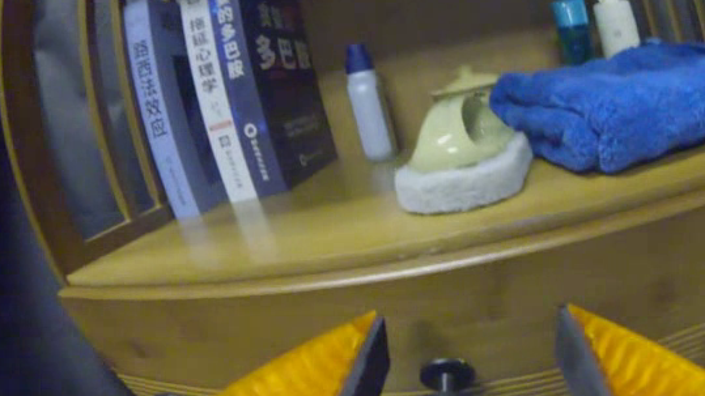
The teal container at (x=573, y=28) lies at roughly 14.3 inches from the camera.
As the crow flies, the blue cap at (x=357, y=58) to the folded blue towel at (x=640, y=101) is 12.2 inches.
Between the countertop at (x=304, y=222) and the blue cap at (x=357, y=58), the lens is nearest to the countertop.
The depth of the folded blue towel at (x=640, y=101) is 6.7 inches.
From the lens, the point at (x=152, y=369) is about 10.2 inches away.
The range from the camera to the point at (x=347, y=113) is 21.1 inches.
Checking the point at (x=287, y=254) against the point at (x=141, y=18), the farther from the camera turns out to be the point at (x=141, y=18).
